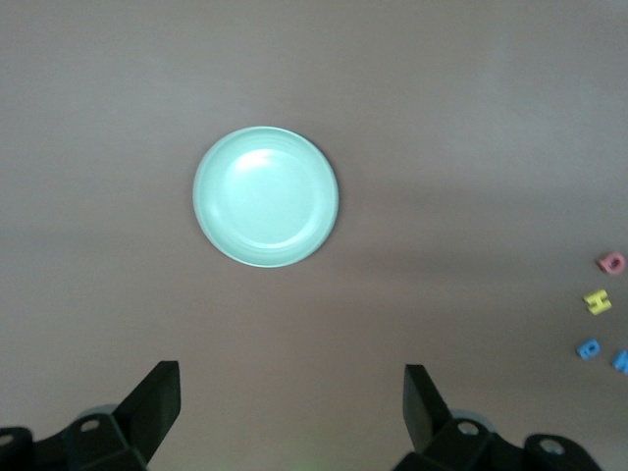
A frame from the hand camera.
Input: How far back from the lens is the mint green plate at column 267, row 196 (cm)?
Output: 56 centimetres
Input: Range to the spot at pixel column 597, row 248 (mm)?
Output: 594 millimetres
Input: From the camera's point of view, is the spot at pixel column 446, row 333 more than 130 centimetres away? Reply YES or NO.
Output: NO
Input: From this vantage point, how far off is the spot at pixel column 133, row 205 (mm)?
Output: 558 millimetres
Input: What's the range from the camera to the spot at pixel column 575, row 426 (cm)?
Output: 67 centimetres
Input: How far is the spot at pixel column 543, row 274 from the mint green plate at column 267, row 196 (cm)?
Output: 45 centimetres
